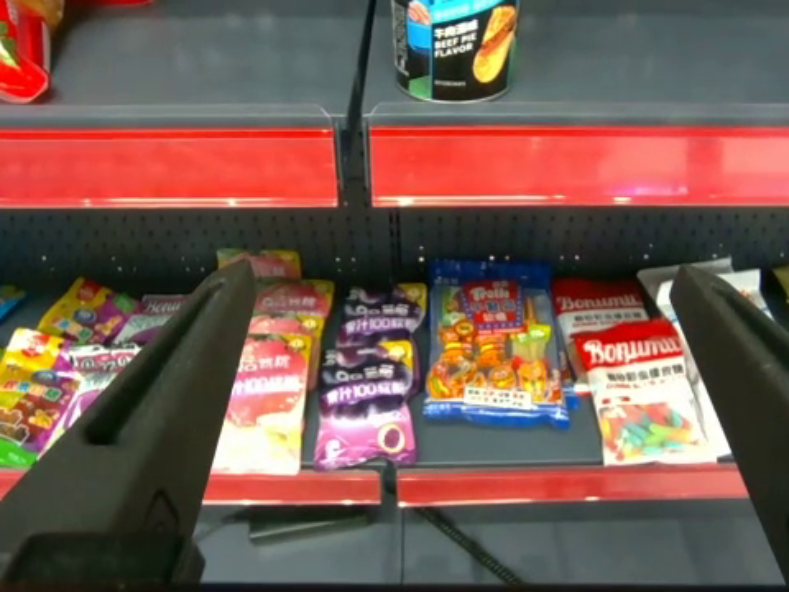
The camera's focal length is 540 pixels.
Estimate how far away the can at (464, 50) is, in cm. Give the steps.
True size: about 6.1 cm
Edges: (395, 50), (513, 50)
Size in the image = 513 - 395 = 118 px
Distance = focal length * true size / size in the image = 540 * 6.1 / 118 = 27.9 cm
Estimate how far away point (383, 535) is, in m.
0.905
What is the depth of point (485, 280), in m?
0.709
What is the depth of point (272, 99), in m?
0.288
